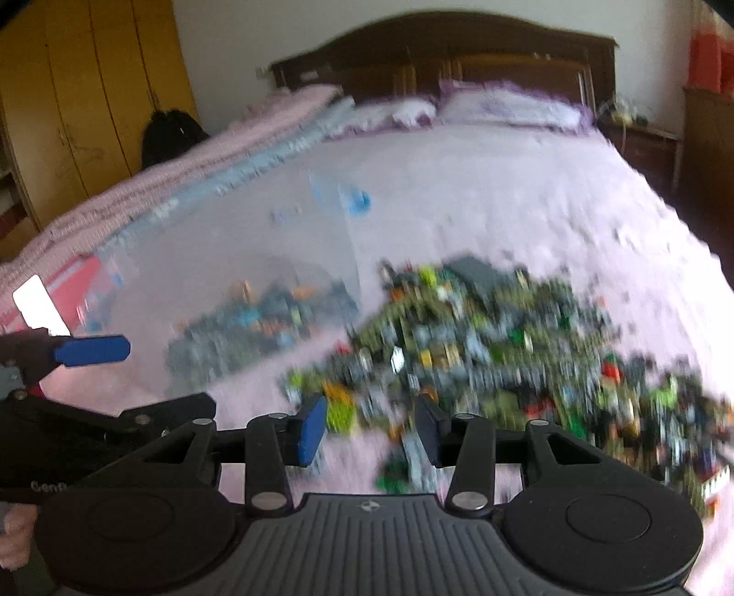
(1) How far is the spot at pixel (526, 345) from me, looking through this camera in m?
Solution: 0.283 metres
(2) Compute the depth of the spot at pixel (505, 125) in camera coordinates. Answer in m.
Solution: 1.204 metres
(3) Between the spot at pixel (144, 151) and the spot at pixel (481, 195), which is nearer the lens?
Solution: the spot at pixel (481, 195)
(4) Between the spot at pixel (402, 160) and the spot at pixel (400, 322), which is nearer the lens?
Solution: the spot at pixel (400, 322)
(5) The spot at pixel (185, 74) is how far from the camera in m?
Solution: 1.964 metres
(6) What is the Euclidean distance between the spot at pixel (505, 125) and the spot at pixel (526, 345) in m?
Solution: 1.327 metres
